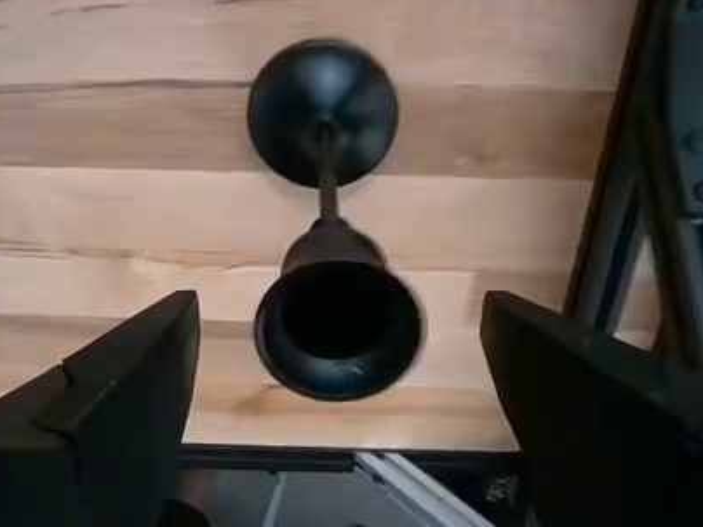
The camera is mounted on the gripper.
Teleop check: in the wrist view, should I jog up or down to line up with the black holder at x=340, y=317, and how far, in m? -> Around 0.005 m down, I think.
